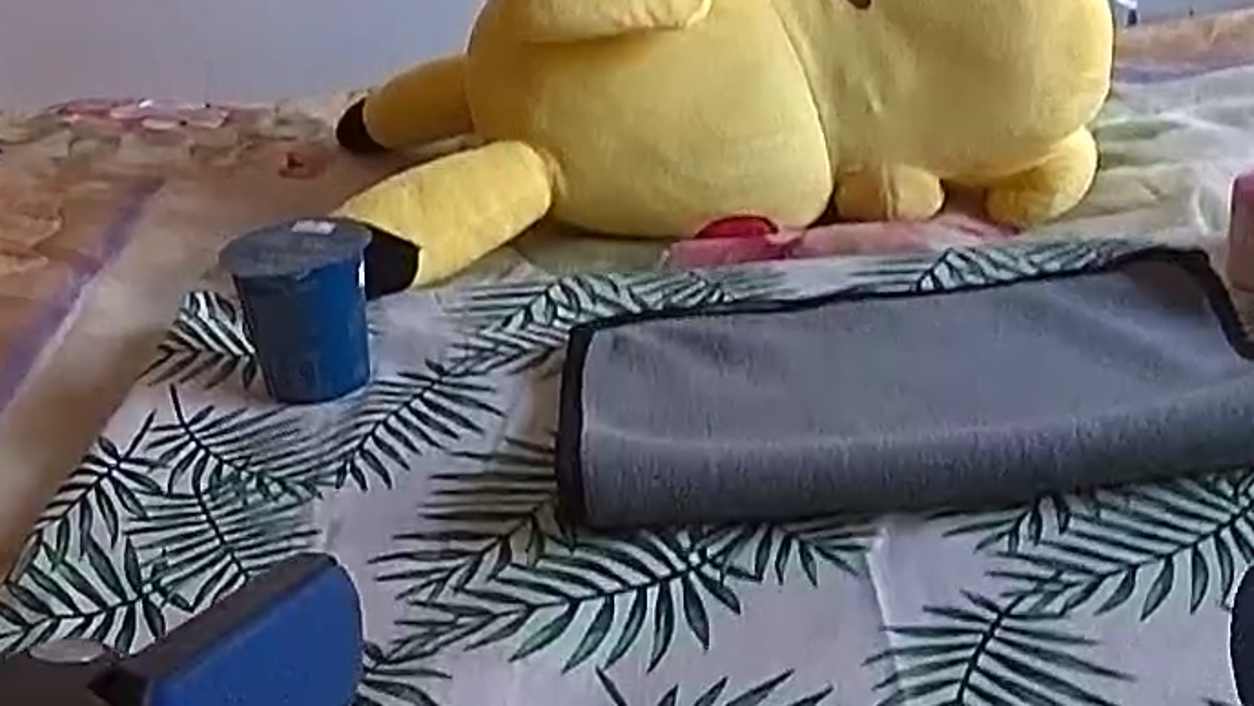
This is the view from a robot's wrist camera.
If I drag the yellow plush toy straight away from the blue cup, which way does it move in the image, right or left?
(1) right
(2) left
Answer: (1)
Facing the camera, which way do I nudge the yellow plush toy so it gets nearer the blue cup, my left or right?
(1) left
(2) right
Answer: (2)
Printing this photo line by line beginning at the top, would the blue cup start printing earlier than the yellow plush toy?
(1) no
(2) yes
Answer: (1)
Does dragging the grey towel at <950, 400> leftward take it away from the middle of the image?
(1) no
(2) yes
Answer: (1)
If the photo were flipped upside down, which of the blue cup or the yellow plush toy would end up nearer the bottom edge?
(1) the blue cup
(2) the yellow plush toy
Answer: (2)
